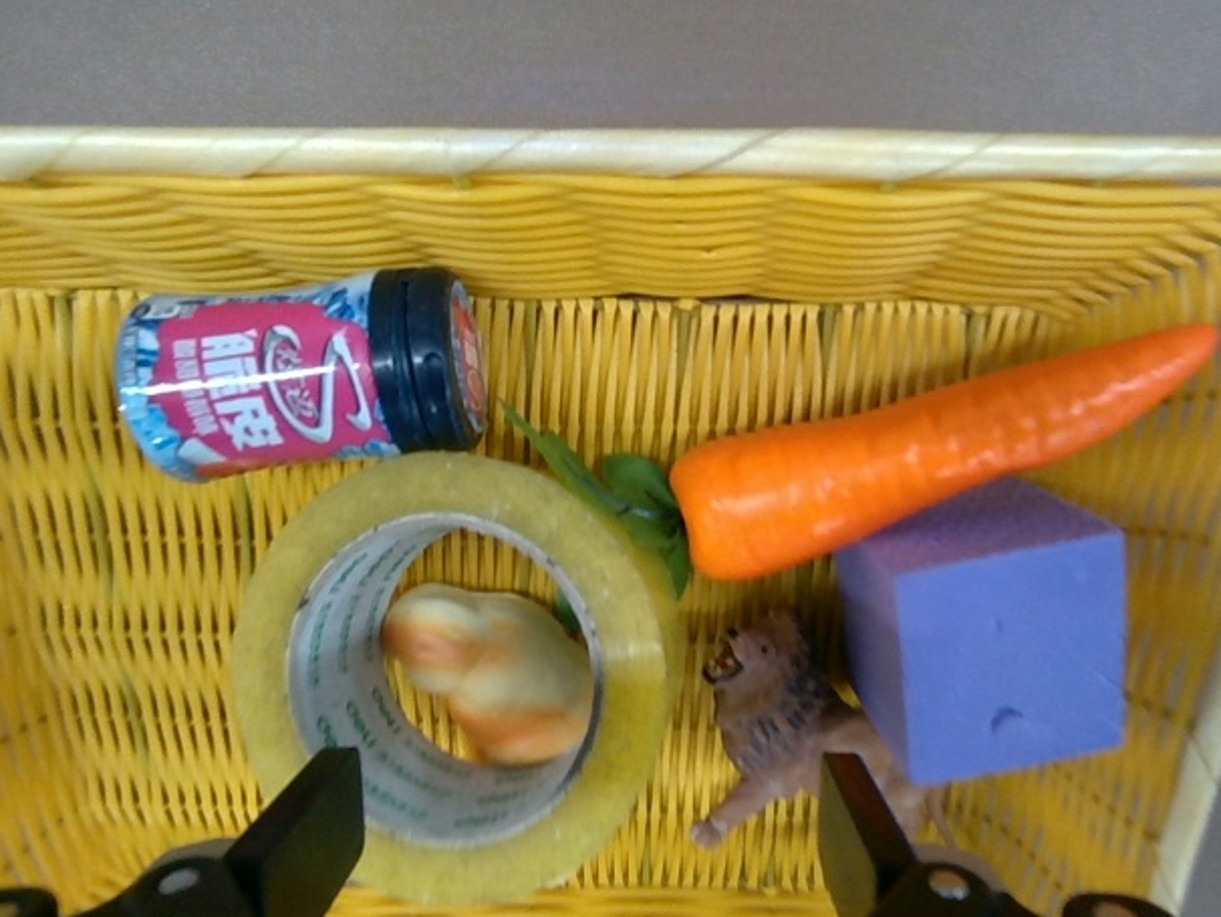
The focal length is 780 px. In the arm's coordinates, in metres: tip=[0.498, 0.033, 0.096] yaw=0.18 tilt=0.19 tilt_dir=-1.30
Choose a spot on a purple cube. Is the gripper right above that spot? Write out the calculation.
Purple cube: pixel (988, 627)
Spot straight below the gripper: (601, 709)
Error right in the picture ≈ 0.098 m
Error up in the picture ≈ 0.012 m
Picture right, in the arm's axes = (cos(yaw), sin(yaw)) = (cos(0.18), sin(0.18)) = (0.984, 0.179)
Picture up, in the arm's axes = (-sin(yaw), cos(yaw)) = (-0.179, 0.984)
Move = error right × picture right + error up × picture up = 0.098 × (0.984, 0.179) + 0.012 × (-0.179, 0.984) = (0.094, 0.029) m
New position = tip + move = (0.498, 0.033) + (0.094, 0.029) = (0.592, 0.062) m
Length of the move = √(0.094² + 0.029²) = 0.098 m
Lined up (within 0.02 m)? 0.098 ≥ 0.02, so no
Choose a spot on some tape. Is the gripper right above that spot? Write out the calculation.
Tape: pixel (486, 857)
Spot straight below the gripper: (601, 709)
Error right in the picture ≈ -0.029 m
Error up in the picture ≈ -0.037 m
Picture right, in the arm's axes = (cos(yaw), sin(yaw)) = (cos(0.18), sin(0.18)) = (0.984, 0.179)
Picture up, in the arm's axes = (-sin(yaw), cos(yaw)) = (-0.179, 0.984)
Move = error right × picture right + error up × picture up = -0.029 × (0.984, 0.179) + (-0.037) × (-0.179, 0.984) = (-0.022, -0.042) m
New position = tip + move = (0.498, 0.033) + (-0.022, -0.042) = (0.476, -0.009) m
Length of the move = √((-0.022)² + (-0.042)²) = 0.047 m
Lined up (within 0.02 m)? 0.047 ≥ 0.02, so no
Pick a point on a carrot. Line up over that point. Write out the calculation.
Carrot: pixel (907, 454)
Spot straight below the gripper: (601, 709)
Error right in the picture ≈ 0.081 m
Error up in the picture ≈ 0.052 m
Picture right, in the arm's axes = (cos(yaw), sin(yaw)) = (cos(0.18), sin(0.18)) = (0.984, 0.179)
Picture up, in the arm's axes = (-sin(yaw), cos(yaw)) = (-0.179, 0.984)
Move = error right × picture right + error up × picture up = 0.081 × (0.984, 0.179) + 0.052 × (-0.179, 0.984) = (0.070, 0.066) m
New position = tip + move = (0.498, 0.033) + (0.070, 0.066) = (0.568, 0.099) m
Length of the move = √(0.070² + 0.066²) = 0.096 m
Lined up before moving (within 0.02 m)? 0.096 ≥ 0.02, so no
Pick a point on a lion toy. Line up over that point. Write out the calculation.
Lion toy: pixel (776, 714)
Spot straight below the gripper: (601, 709)
Error right in the picture ≈ 0.051 m
Error up in the picture ≈ -0.032 m
Picture right, in the arm's axes = (cos(yaw), sin(yaw)) = (cos(0.18), sin(0.18)) = (0.984, 0.179)
Picture up, in the arm's axes = (-sin(yaw), cos(yaw)) = (-0.179, 0.984)
Move = error right × picture right + error up × picture up = 0.051 × (0.984, 0.179) + (-0.032) × (-0.179, 0.984) = (0.056, -0.022) m
New position = tip + move = (0.498, 0.033) + (0.056, -0.022) = (0.554, 0.011) m
Length of the move = √(0.056² + (-0.022)²) = 0.060 m
Lined up before moving (within 0.02 m)? 0.060 ≥ 0.02, so no
